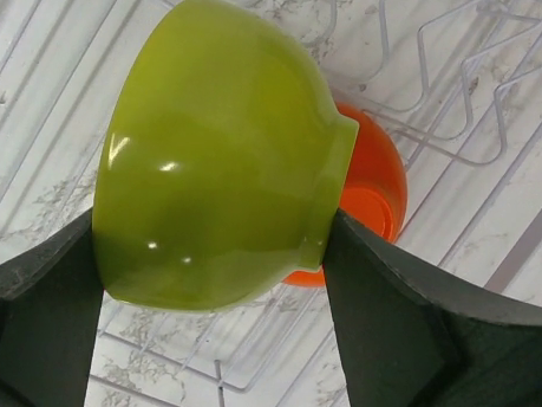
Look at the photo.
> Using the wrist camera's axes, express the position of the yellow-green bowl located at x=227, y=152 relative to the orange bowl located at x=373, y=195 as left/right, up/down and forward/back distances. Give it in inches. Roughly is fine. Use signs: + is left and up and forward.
[+3, +1, -4]
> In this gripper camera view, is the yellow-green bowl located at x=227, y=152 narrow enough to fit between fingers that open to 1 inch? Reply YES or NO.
NO
